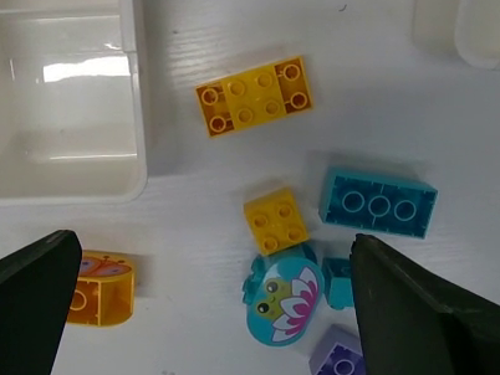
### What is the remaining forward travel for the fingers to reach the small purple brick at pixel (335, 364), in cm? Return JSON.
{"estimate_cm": 3.3}

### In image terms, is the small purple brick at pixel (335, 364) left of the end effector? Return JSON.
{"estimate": false}

